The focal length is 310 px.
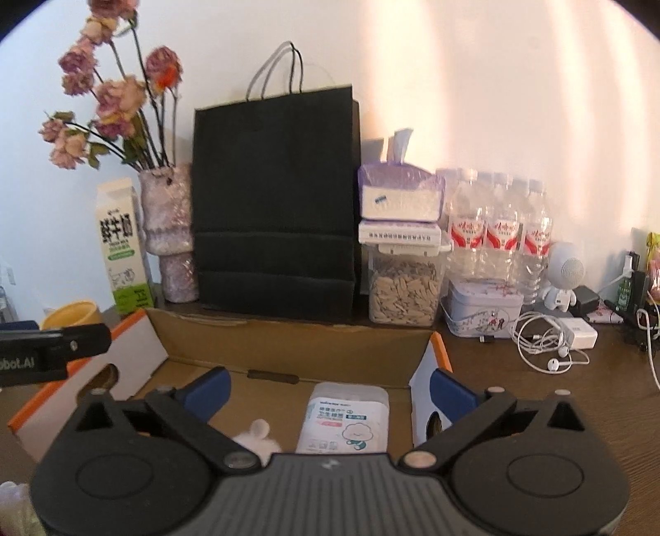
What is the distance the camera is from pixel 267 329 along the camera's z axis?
30.2 cm

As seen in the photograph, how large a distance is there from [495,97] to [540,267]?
29.4cm

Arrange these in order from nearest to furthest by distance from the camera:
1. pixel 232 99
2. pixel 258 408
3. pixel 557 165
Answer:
pixel 258 408 → pixel 557 165 → pixel 232 99

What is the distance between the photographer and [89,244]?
651mm

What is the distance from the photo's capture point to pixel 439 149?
0.431 meters

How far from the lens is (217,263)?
18.17 inches

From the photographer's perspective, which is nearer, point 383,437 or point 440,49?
point 383,437

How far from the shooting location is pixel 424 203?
0.349 metres

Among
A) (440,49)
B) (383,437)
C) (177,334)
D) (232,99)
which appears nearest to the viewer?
(383,437)

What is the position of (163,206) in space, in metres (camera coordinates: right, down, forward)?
(-0.271, -0.147, 0.427)

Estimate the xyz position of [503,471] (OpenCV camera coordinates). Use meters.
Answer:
(0.035, 0.035, 0.047)

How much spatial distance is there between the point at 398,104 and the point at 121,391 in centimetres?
54.9

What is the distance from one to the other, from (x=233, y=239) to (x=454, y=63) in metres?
0.464

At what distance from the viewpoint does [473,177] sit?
0.408 meters

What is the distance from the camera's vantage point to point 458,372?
1.083 ft

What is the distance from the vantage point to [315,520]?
0.131 feet

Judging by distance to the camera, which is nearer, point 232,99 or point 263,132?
point 263,132

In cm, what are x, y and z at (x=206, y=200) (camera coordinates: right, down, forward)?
(-19.1, -15.0, 42.5)

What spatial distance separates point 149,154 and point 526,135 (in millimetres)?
627

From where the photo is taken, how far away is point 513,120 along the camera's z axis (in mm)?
379

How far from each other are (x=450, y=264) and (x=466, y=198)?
4.24 inches

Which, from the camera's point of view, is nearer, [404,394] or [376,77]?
[404,394]

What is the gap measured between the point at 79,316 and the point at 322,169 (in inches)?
15.63
